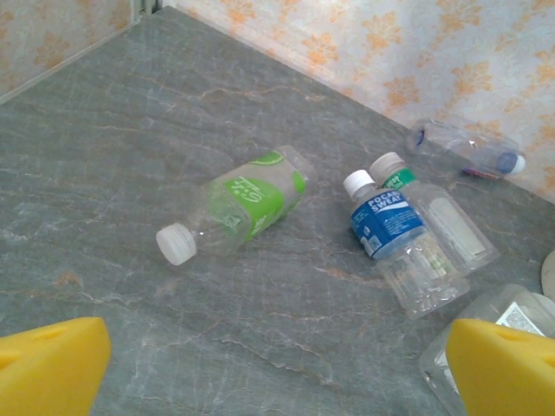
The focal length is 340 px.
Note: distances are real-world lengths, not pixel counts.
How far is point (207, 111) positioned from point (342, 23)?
24.1cm

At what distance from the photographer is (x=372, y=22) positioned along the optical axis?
0.473 m

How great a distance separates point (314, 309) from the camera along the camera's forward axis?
316mm

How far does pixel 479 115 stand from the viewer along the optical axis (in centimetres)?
50.9

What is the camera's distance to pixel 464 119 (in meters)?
0.520

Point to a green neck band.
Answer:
(399, 178)

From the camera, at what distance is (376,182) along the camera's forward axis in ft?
1.352

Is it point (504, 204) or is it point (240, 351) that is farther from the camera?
point (504, 204)

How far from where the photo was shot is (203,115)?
417 mm

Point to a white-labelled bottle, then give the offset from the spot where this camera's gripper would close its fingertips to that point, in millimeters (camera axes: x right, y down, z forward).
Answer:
[520, 318], offset (231, 68, 223)

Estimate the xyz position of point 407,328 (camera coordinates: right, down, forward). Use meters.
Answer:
(0.132, 0.118, 0.334)

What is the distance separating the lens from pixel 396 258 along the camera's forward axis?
1.051 feet

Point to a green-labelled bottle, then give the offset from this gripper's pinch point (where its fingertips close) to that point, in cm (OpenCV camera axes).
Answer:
[247, 201], offset (-2.3, -4.1, 19.8)

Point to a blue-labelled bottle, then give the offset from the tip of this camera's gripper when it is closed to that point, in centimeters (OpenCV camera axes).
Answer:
[388,227], offset (11.0, -1.7, 23.3)

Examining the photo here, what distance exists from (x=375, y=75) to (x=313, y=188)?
0.798 feet

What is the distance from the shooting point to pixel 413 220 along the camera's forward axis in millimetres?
329

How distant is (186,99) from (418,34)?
12.88 inches

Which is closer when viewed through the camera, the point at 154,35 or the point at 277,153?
the point at 277,153

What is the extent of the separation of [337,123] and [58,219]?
36.7 cm

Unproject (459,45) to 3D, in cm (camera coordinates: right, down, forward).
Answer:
(25.1, -22.1, 45.6)

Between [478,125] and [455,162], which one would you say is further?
[478,125]
